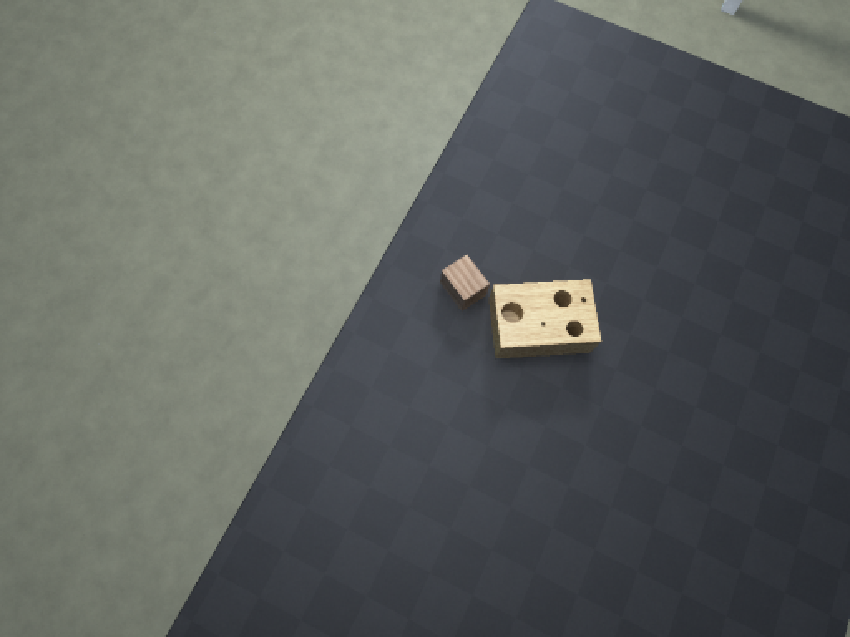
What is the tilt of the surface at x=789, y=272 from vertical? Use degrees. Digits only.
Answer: 90
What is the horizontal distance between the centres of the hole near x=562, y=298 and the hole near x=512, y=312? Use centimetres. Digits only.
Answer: 6.9
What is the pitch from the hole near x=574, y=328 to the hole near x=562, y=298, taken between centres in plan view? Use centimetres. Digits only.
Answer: 4.2
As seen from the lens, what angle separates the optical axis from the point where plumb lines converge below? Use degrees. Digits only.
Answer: 19
